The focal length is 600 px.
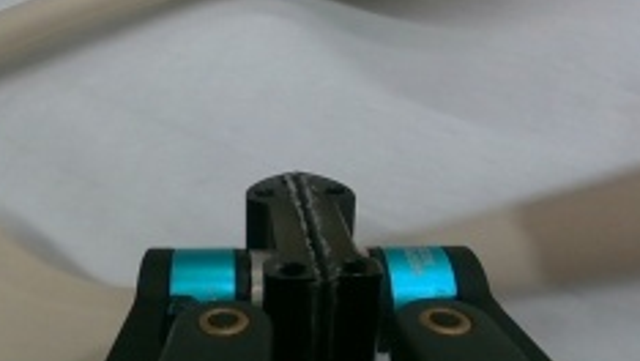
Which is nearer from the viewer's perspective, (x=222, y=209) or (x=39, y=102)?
(x=222, y=209)

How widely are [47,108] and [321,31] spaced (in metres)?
0.08

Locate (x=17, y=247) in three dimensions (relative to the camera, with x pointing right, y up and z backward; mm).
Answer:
(-74, -16, -136)

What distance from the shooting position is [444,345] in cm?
6.8

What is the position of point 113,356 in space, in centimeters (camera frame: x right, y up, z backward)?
(-2.6, -2.2, -7.1)

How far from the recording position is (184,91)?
158 mm

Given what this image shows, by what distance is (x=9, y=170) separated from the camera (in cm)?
15.7

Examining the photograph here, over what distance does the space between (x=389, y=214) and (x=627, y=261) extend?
4.2 centimetres

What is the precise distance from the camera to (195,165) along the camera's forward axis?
145mm

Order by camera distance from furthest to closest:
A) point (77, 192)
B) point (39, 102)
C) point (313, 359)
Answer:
point (39, 102)
point (77, 192)
point (313, 359)

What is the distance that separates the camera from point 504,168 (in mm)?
127

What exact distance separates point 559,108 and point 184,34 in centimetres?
9.9

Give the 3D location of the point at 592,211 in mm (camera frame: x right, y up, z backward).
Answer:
(49, -6, -117)

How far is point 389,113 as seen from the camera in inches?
5.49

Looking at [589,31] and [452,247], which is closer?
[452,247]

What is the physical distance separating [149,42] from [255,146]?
54mm

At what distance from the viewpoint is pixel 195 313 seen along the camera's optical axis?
71 mm

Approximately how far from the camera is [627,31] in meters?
0.14

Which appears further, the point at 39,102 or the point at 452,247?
the point at 39,102

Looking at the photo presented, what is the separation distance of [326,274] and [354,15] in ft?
0.32

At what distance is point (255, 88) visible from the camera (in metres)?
0.15

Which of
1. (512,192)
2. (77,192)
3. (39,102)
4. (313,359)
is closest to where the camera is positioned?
(313,359)
